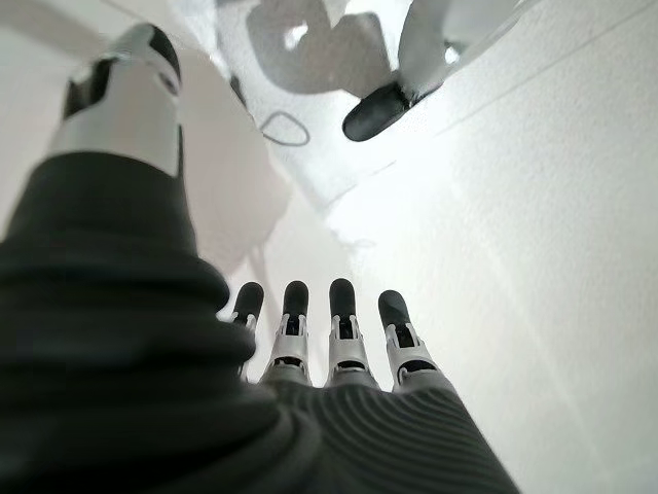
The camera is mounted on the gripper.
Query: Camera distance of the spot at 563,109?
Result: I'd say 20.1 inches.
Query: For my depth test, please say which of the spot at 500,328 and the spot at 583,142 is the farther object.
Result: I think the spot at 500,328.
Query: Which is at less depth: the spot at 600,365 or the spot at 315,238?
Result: Closer: the spot at 315,238
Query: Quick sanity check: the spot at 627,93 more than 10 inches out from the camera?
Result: Yes.
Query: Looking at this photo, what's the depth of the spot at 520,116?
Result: 20.4 inches or so.
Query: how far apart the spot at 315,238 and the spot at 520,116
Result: About 16.6 inches.
